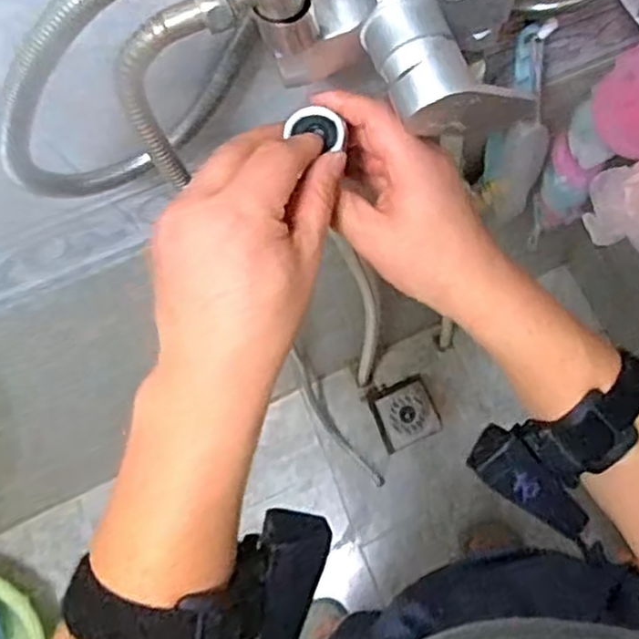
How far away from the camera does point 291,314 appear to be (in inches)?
13.51

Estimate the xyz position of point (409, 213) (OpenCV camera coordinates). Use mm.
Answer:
(48, -56, 375)

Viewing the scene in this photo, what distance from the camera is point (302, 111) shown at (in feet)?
1.26

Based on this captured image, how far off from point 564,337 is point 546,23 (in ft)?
0.78

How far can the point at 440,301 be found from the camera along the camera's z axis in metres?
0.39

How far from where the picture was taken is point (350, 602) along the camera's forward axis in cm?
136.5

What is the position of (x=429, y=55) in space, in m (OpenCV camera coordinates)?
(0.052, -0.127, 0.330)

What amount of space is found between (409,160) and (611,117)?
260mm

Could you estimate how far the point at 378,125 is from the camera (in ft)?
1.22

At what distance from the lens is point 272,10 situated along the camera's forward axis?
30.3cm

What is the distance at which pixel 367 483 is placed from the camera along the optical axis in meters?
1.38

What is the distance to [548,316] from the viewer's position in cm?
38.9

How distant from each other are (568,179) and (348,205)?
1.391 feet

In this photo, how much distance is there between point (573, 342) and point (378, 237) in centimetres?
11.9

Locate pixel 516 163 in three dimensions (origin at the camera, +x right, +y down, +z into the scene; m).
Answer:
(0.178, -0.140, 0.627)

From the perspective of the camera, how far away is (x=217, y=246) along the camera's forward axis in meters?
0.33
